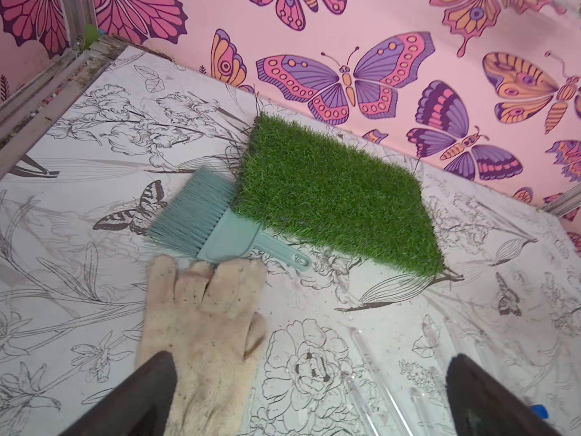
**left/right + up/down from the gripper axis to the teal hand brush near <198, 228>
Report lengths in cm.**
13.9 centimetres to the left; 8.1 centimetres down.

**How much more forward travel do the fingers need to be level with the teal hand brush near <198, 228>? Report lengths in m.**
Approx. 0.231 metres.

